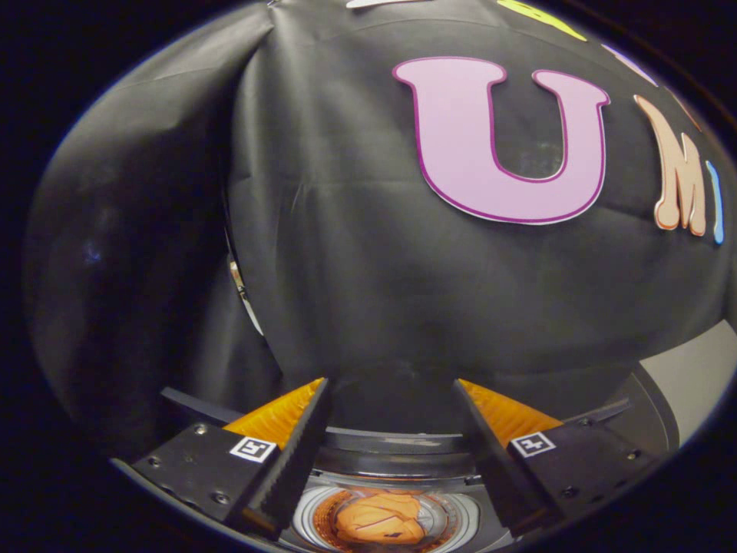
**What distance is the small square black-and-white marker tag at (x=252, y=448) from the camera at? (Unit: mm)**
Estimated at 61 mm.

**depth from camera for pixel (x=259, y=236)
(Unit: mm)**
I'd estimate 292 mm.

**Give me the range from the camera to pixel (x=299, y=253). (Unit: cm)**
That's 31 cm.

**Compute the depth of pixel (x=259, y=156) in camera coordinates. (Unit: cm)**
I'd estimate 25 cm.

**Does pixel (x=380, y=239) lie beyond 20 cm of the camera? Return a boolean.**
True

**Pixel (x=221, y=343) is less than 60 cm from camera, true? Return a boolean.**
True

